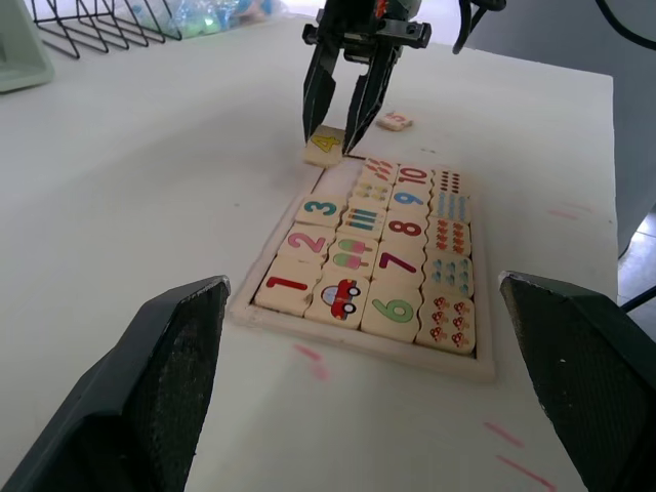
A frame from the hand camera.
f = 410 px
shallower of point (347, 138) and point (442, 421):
point (442, 421)
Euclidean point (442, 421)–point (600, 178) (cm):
29.6
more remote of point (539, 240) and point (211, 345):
point (539, 240)
